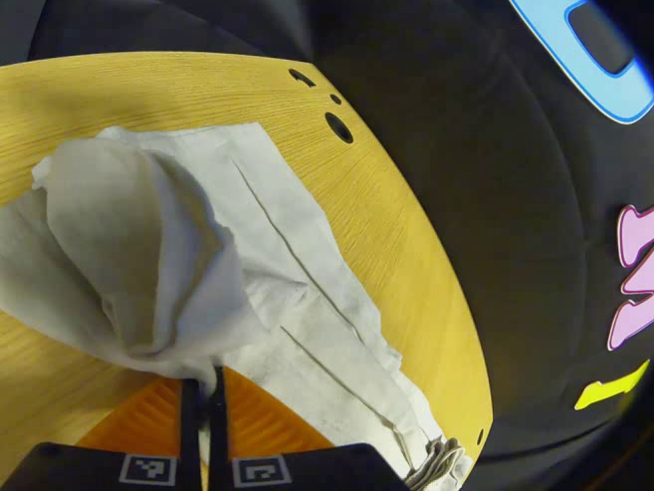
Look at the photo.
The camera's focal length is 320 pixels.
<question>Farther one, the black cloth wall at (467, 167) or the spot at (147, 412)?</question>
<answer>The black cloth wall at (467, 167)</answer>
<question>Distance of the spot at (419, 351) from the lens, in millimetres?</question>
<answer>328 mm</answer>
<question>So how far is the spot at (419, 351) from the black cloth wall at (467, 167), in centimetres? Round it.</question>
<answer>31 cm</answer>
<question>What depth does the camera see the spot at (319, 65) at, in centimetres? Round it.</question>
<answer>47 cm</answer>
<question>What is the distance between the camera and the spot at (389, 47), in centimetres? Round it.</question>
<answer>38 cm</answer>
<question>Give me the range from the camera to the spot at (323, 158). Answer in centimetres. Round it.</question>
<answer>31 cm</answer>
